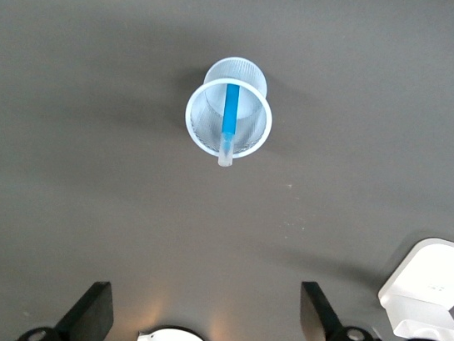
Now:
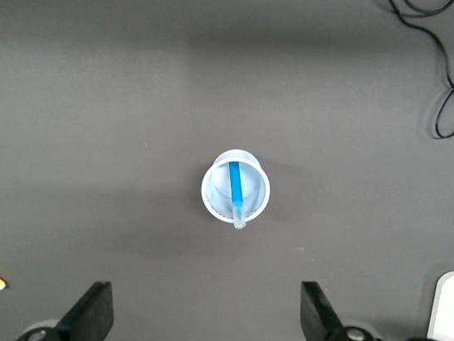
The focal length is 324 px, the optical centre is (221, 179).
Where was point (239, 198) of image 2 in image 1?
[231, 129]
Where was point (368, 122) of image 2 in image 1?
[417, 60]
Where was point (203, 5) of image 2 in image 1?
out of view
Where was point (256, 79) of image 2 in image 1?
out of view
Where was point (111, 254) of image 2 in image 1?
[77, 150]
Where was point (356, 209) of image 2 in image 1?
[362, 159]
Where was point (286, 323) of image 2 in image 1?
[254, 249]
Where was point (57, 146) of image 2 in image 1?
[7, 1]
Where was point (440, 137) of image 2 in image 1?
out of view
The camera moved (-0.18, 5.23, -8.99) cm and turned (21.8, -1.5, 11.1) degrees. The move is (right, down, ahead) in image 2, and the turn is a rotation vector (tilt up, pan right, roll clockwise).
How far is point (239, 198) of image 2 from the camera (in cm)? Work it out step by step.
Match in image 1: (231, 129)
Lens distortion: small
Without the rotation = (231, 129) rotated by (-21.8, 1.5, -11.1) degrees = (242, 251)
Shift in y = 251 - 198 = 53 px
Pixels from centre = 251 - 179 = 72 px
Depth = (focal length * move down - pixels from centre * move ahead) / shift = (324 * 5.23 - 72 * (-8.99)) / 53 = (1694.52 - (-647.28)) / 53 = 2341.8 / 53 = 44.2 cm
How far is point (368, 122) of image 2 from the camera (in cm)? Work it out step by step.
Match in image 1: (417, 60)
Lens distortion: small
Without the rotation = (417, 60) rotated by (-21.8, 1.5, -11.1) degrees = (399, 153)
Shift in x = 399 - 368 = 31 px
Pixels from centre = 399 - 221 = 178 px
Depth = (focal length * move right - pixels from centre * move ahead) / shift = (324 * (-0.18) - 178 * (-8.99)) / 31 = (-58.32 - (-1600.22)) / 31 = 1541.9 / 31 = 49.7 cm
